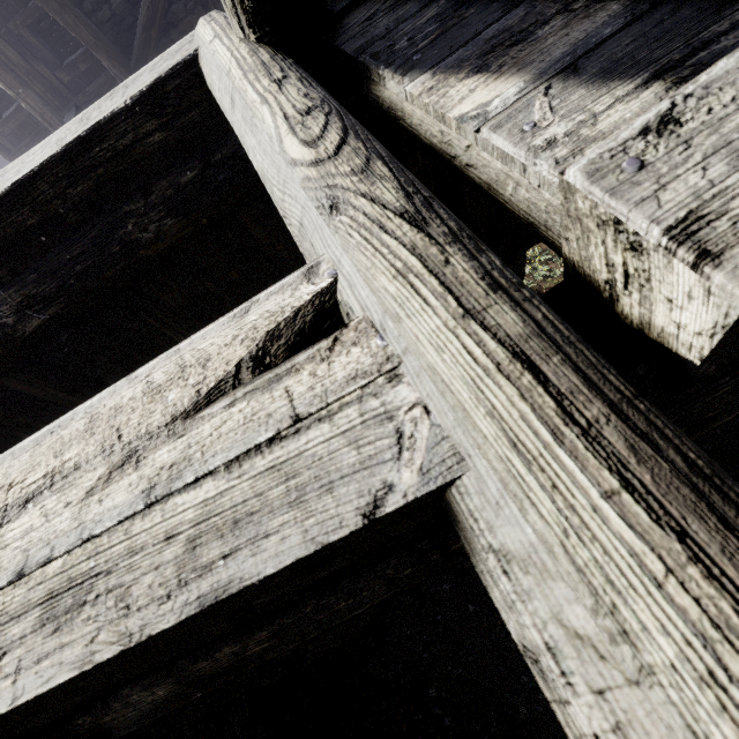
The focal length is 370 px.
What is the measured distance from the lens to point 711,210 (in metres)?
0.57

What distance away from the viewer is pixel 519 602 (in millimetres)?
500

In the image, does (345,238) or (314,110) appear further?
(314,110)

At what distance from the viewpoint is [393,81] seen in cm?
130

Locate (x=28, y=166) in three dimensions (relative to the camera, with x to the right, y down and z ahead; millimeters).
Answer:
(-1905, -1131, 2062)

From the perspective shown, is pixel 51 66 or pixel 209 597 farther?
pixel 51 66

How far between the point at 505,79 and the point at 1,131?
1586 cm

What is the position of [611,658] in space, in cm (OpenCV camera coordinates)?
(27, 32, 41)

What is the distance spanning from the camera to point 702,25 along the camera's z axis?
34.9 inches

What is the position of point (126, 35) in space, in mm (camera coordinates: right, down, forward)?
(-5638, -7753, 8570)

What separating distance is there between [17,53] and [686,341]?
15.7 metres

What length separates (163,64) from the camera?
201 centimetres

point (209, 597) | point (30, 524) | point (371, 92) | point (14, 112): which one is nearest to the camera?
point (209, 597)

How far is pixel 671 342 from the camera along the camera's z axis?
691 millimetres

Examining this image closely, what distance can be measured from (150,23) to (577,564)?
12.0 metres

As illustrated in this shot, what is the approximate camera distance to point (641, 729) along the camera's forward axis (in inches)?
15.2

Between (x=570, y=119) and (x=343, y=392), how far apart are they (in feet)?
2.91

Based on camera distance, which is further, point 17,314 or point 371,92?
point 17,314

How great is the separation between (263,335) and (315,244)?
0.89ft

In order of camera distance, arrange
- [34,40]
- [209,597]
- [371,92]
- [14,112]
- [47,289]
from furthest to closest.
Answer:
[14,112]
[34,40]
[47,289]
[371,92]
[209,597]

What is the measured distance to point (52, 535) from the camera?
807mm

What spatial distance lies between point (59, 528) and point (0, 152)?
1610 cm

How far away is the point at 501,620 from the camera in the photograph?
4.93 metres
